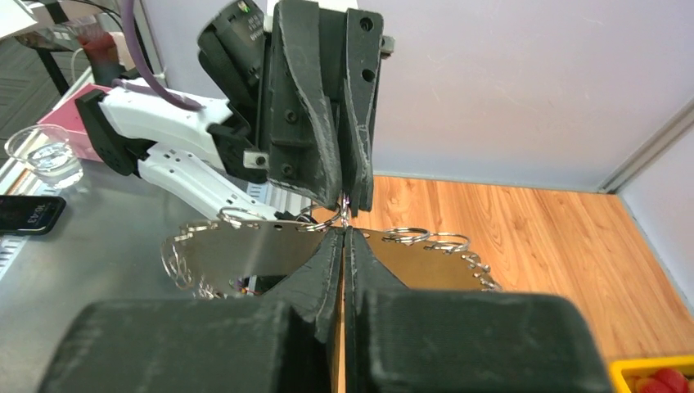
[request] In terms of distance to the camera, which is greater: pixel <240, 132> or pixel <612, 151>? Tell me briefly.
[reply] Pixel <612, 151> is more distant.
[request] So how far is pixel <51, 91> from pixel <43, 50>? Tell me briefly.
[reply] The distance is about 104.2 centimeters.
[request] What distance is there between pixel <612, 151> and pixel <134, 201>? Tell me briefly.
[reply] That's roughly 100.4 centimeters.
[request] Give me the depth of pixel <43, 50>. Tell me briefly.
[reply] That's 122.4 centimeters.
